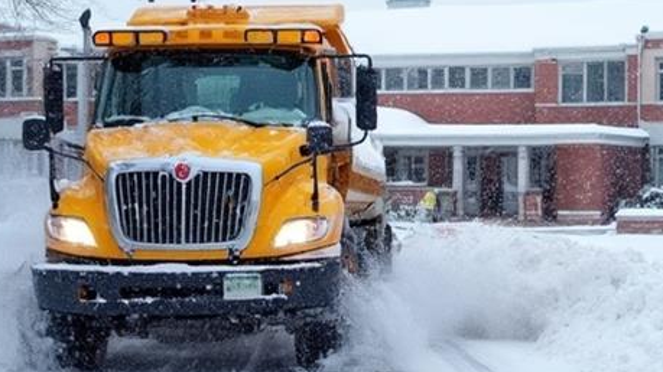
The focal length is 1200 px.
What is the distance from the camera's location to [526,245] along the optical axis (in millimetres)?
15384

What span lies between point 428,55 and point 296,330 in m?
39.6

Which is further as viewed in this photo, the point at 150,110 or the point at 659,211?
the point at 659,211

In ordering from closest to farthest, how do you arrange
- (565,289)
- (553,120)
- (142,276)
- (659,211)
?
1. (142,276)
2. (565,289)
3. (659,211)
4. (553,120)

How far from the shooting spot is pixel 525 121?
4836 centimetres

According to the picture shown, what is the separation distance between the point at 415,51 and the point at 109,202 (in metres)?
40.6

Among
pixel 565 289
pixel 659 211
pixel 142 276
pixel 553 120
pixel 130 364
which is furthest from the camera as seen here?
pixel 553 120

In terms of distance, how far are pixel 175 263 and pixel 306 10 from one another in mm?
3709

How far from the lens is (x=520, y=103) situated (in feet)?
159

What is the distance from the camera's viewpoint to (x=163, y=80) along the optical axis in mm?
10833

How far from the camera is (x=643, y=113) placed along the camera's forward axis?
45.8 m

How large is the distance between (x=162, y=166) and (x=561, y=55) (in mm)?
39352

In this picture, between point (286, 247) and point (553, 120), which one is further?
point (553, 120)

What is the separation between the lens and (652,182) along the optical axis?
4581cm

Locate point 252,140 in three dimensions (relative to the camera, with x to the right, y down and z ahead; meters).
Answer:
(-0.65, -0.37, 9.92)

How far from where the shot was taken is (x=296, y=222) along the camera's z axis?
9609 mm

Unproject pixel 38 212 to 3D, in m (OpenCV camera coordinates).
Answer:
(-3.43, 0.31, 14.45)

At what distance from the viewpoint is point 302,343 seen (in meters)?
10.3

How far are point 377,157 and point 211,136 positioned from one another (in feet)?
12.3

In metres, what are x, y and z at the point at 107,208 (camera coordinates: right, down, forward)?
(-1.75, 0.17, 9.63)

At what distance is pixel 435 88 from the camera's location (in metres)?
49.5

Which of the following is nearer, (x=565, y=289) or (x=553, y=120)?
(x=565, y=289)

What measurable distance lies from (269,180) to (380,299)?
1807 millimetres
